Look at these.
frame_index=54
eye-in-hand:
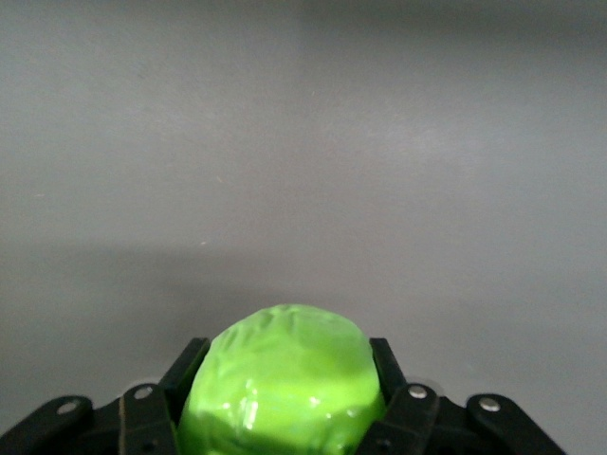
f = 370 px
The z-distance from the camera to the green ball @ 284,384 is 11.5 centimetres.
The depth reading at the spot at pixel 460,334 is 36.6 centimetres.
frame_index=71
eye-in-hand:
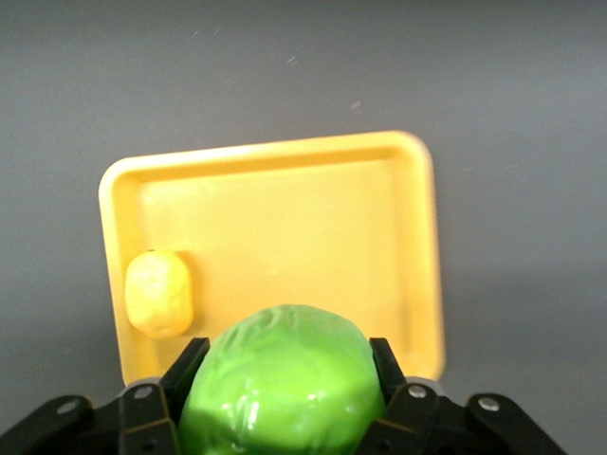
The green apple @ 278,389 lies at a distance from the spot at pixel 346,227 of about 28.4 centimetres.
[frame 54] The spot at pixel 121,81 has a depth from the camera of 33.6 centimetres.
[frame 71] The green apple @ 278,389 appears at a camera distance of 10.6 centimetres.
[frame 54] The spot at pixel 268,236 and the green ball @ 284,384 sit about 24.4 centimetres from each other.
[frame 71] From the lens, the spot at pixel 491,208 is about 37.8 centimetres away.
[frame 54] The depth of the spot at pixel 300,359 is 12.3 centimetres.
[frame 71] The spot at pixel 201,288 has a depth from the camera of 39.1 centimetres.
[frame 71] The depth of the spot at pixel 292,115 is 37.9 centimetres.
